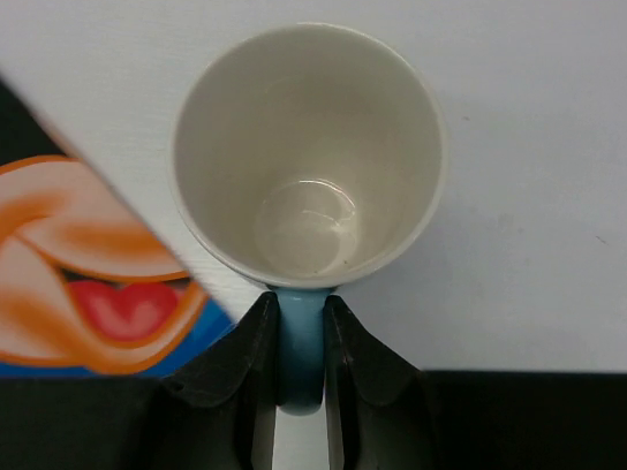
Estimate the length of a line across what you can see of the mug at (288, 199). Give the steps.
Real size ≈ 7.1 cm
Opposite edges: (174, 131), (391, 260)
Size in pixels = √((391 − 174)² + (260 − 131)²) = 252 px
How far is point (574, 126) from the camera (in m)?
0.307
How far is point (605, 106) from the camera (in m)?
0.310
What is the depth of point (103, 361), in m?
0.270
